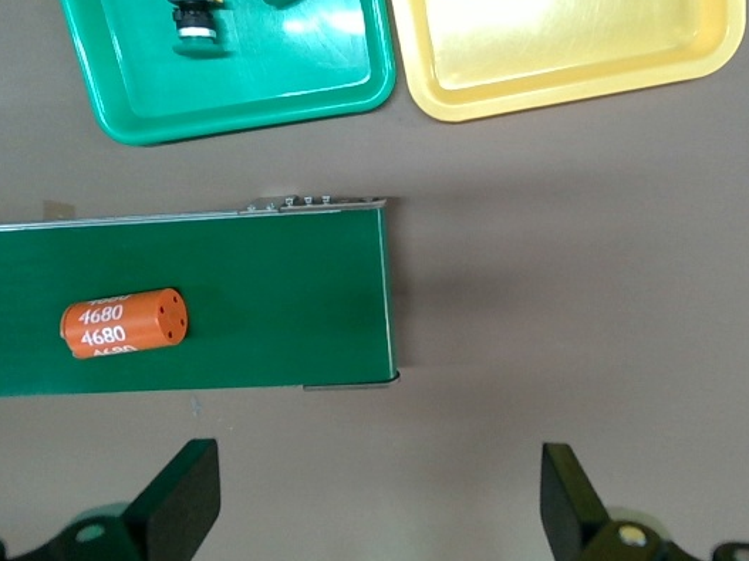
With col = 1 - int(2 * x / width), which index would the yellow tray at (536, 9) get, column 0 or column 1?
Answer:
column 0
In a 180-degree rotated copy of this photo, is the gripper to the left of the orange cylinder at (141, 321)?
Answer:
yes
